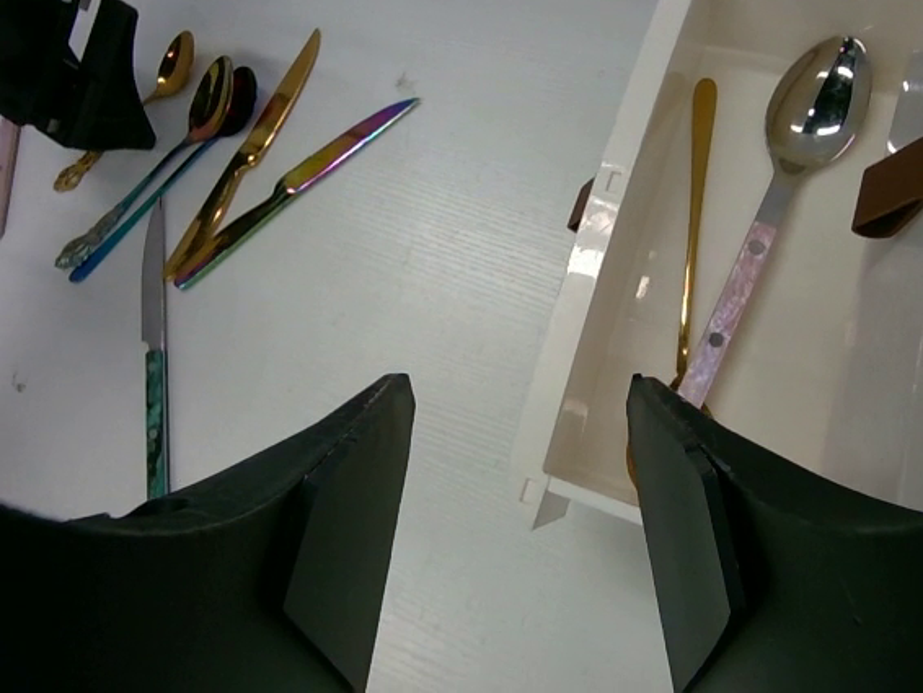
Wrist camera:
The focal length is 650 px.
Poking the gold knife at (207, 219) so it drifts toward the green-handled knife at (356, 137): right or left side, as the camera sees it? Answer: left
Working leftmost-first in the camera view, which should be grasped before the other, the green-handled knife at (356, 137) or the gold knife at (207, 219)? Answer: the gold knife
